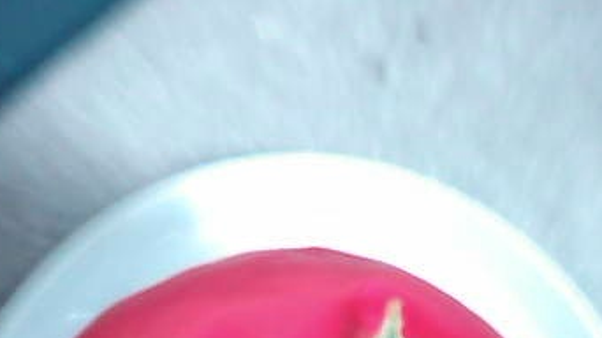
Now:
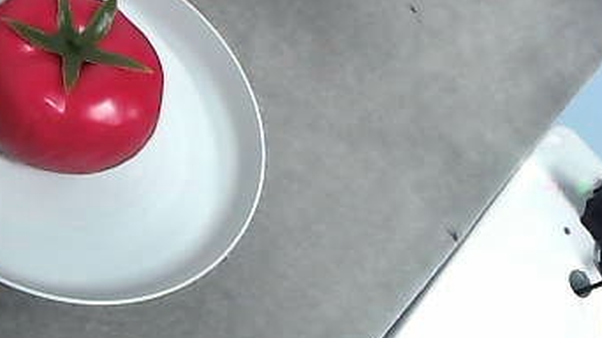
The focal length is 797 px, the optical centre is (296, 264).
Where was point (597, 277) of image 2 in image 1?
out of view
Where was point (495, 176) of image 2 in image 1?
out of view
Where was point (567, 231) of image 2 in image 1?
out of view
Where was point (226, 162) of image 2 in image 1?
out of view
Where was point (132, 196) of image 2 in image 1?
out of view
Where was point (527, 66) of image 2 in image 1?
out of view
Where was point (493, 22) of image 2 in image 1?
out of view
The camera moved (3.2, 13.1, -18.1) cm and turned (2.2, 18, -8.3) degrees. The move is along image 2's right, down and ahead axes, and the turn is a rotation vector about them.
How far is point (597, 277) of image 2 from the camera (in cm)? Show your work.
Match in image 1: out of view, so can't triangulate
Depth by eye: about 54.4 cm
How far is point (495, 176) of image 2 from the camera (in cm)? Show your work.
Match in image 1: out of view, so can't triangulate
Depth by eye: about 53.2 cm
